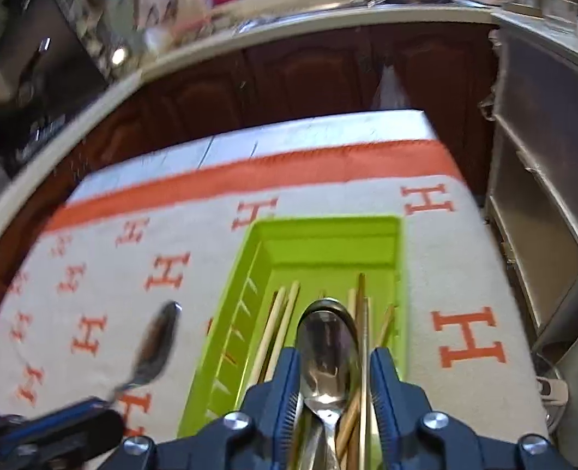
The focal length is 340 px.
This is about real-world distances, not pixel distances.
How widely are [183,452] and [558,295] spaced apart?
79.4 centimetres

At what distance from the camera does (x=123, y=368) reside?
25.0 cm

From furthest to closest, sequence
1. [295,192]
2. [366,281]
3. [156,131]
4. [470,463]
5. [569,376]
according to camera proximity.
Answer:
[156,131] → [569,376] → [295,192] → [366,281] → [470,463]

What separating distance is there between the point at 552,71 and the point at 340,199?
59.0 centimetres

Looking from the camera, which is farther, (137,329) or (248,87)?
(248,87)

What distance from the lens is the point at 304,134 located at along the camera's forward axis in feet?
1.513

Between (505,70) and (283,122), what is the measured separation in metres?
0.679

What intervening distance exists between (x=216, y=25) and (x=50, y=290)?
1213mm

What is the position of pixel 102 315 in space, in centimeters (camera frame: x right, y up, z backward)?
(-19.7, -7.7, -30.3)

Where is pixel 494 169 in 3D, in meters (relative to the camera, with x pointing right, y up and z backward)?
(0.653, 0.230, -0.916)

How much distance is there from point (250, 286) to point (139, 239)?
208mm

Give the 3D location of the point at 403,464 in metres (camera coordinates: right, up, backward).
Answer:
(0.026, -0.054, -0.061)

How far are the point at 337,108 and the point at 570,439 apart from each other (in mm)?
1079

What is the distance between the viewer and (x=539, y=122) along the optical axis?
1.869 ft

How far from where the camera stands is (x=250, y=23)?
3.419 ft

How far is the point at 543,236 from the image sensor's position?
629 millimetres

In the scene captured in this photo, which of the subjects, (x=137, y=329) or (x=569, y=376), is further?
(x=569, y=376)

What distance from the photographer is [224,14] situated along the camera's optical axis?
3.916 feet

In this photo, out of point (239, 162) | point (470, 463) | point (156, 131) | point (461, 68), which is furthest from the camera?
point (156, 131)

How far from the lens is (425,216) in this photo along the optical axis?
0.925ft

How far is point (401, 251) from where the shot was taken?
0.667 ft

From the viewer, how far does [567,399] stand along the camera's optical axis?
1.532ft

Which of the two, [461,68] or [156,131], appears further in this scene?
[156,131]
